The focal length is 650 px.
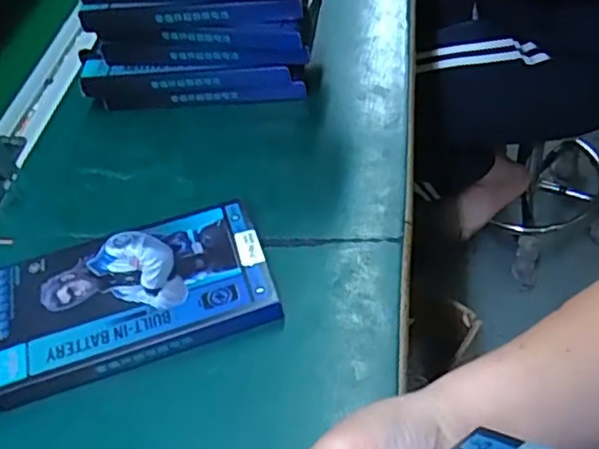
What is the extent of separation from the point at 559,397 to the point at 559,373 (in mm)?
11

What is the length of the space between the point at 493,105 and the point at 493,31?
0.349 feet

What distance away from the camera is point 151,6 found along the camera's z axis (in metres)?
0.504

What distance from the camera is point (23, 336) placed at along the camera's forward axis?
39.8cm

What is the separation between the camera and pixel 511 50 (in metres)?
0.896

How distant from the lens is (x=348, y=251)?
1.403 feet

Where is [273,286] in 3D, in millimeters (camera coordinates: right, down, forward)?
(-14, 38, 397)

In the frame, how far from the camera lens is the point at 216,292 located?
0.398 meters

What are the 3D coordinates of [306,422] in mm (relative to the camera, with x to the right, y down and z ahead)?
(5, 108, 351)

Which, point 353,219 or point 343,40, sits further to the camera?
point 343,40

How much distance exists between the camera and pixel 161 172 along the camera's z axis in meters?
0.505

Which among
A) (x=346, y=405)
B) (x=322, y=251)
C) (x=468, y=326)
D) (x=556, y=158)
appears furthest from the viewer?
(x=556, y=158)

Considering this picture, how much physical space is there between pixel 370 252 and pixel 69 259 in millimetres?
192

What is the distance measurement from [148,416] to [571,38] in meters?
0.735

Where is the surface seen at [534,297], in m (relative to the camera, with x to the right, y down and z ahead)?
(0.468, 0.145, 1.234)

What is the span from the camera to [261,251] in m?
0.417

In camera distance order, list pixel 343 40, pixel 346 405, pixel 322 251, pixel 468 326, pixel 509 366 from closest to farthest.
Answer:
pixel 509 366 < pixel 346 405 < pixel 322 251 < pixel 343 40 < pixel 468 326

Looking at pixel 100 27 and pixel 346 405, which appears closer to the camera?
pixel 346 405

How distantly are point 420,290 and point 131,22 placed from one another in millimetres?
806

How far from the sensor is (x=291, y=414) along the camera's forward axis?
35.5 centimetres

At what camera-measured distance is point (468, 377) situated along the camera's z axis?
285 mm

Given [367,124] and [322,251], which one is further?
[367,124]

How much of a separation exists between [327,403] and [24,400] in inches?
6.70
